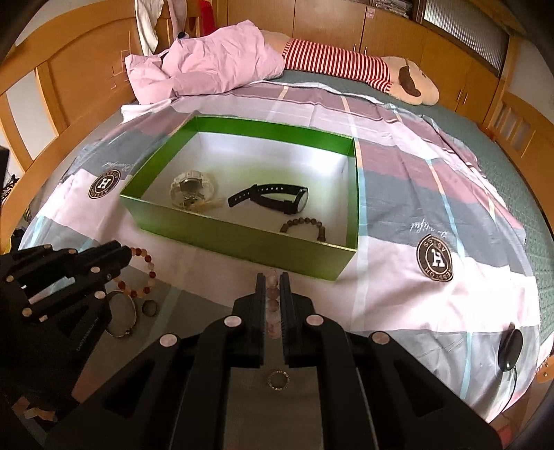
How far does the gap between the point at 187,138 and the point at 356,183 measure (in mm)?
280

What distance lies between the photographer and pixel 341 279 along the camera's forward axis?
23.7 cm

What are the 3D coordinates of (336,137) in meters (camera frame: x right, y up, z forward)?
(0.097, 0.136, 0.300)

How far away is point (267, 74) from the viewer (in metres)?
0.621

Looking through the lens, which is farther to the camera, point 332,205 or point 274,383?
point 332,205

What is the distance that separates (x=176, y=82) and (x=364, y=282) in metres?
0.657

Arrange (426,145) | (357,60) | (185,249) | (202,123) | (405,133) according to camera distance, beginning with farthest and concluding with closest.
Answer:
(357,60) → (405,133) → (426,145) → (202,123) → (185,249)

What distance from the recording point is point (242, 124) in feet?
1.057

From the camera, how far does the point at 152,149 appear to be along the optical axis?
0.370 meters

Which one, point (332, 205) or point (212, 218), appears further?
point (332, 205)

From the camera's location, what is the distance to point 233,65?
539 mm

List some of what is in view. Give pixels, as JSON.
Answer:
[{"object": "pale pink bead bracelet", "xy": [271, 304]}, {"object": "silver bangle", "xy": [121, 318]}]

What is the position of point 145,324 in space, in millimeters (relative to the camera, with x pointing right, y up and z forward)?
(-145, -113, 191)

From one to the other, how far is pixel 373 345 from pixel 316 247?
13.0cm

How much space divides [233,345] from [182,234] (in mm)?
196

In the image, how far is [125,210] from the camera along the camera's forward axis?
28.2 cm

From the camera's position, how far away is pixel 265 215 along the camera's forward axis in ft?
0.949

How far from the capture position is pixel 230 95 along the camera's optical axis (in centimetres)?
56.2
